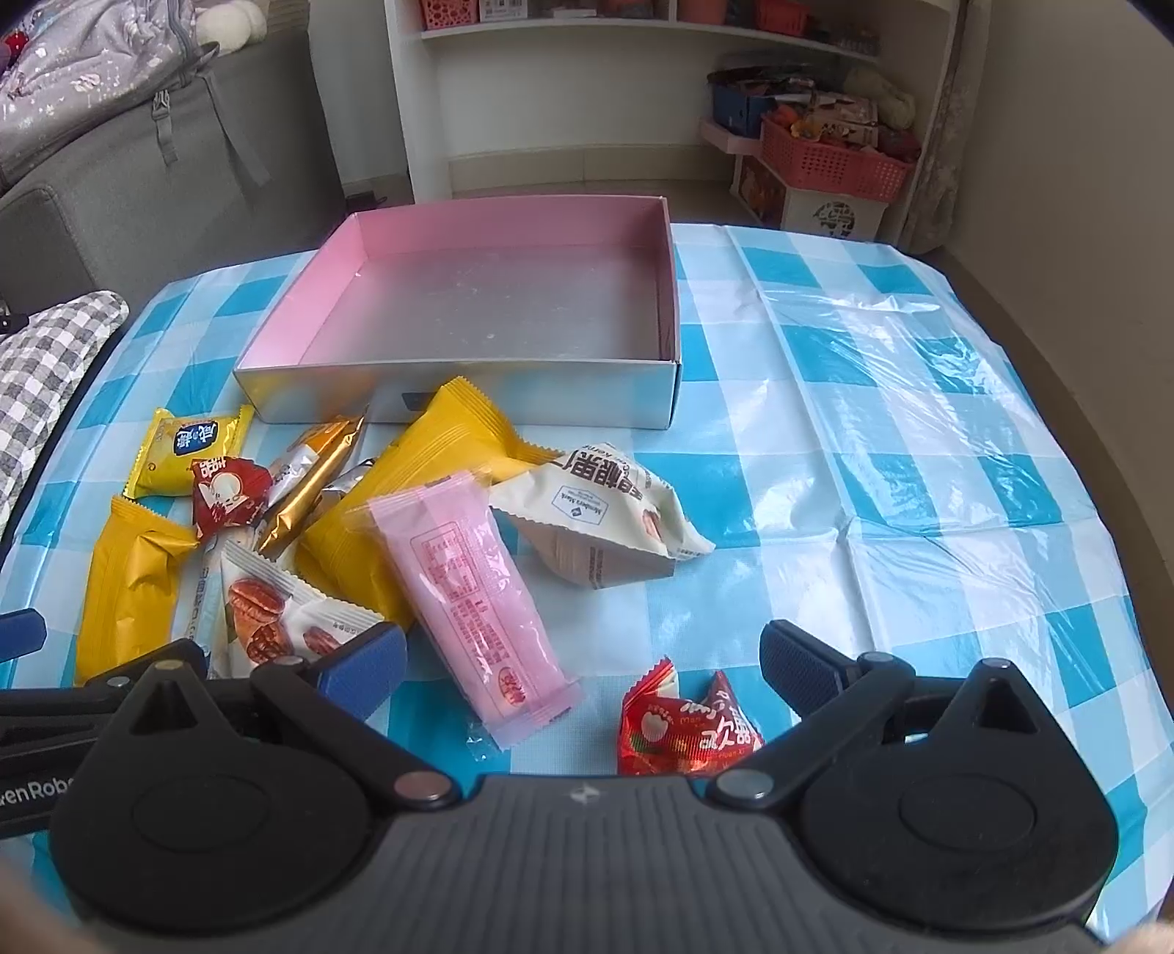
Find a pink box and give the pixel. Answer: x=505, y=221
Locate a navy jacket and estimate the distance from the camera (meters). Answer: not found
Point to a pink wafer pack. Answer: x=469, y=580
